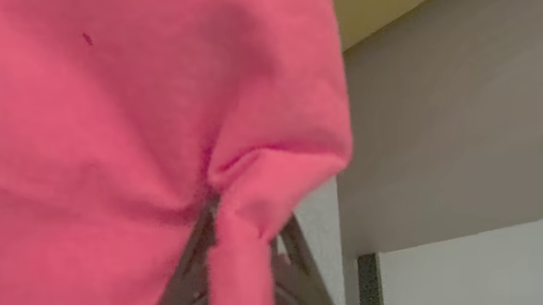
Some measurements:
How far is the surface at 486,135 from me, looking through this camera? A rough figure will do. 44 cm.
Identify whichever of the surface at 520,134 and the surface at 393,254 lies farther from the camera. The surface at 393,254.
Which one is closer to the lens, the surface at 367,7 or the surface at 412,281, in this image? The surface at 367,7.
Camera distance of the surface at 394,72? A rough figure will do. 53 cm.
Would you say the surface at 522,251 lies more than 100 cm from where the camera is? No.
